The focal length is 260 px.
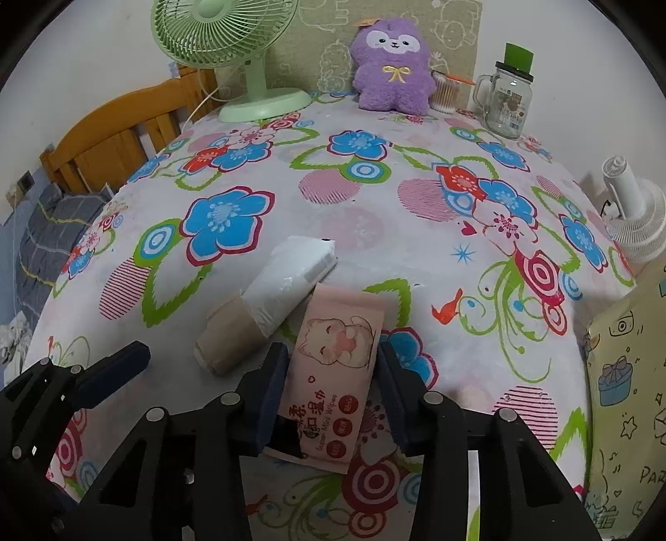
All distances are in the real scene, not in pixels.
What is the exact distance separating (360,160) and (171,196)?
0.643 ft

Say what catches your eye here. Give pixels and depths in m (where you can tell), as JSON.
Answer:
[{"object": "yellow gift bag", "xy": [624, 395]}, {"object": "flowered tablecloth", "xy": [416, 258], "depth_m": 0.159}, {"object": "glass mug jar", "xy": [505, 104]}, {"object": "white fan", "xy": [632, 217]}, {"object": "pink wipes pack", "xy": [337, 366], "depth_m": 0.112}, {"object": "green fan", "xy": [233, 37]}]

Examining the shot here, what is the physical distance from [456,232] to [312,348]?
13.6cm

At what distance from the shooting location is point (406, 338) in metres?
0.128

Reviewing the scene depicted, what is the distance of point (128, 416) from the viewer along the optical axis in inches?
3.96

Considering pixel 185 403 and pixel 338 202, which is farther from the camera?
pixel 338 202

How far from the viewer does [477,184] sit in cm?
21.3

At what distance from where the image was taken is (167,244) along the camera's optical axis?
0.576 ft

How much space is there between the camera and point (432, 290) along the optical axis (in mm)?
144

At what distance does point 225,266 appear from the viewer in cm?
15.9

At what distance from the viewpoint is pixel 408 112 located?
1.088 ft

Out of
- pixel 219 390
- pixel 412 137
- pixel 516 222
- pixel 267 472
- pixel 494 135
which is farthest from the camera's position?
pixel 494 135

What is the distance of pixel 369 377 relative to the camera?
109mm

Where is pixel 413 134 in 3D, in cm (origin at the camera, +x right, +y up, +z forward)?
(10.7, 19.5, 27.9)

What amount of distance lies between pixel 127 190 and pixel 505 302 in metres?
0.413

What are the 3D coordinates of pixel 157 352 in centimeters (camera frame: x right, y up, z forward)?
(-10.4, -4.1, 12.5)

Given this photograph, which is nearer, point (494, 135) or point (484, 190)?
point (484, 190)

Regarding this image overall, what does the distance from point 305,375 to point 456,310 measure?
0.092 m
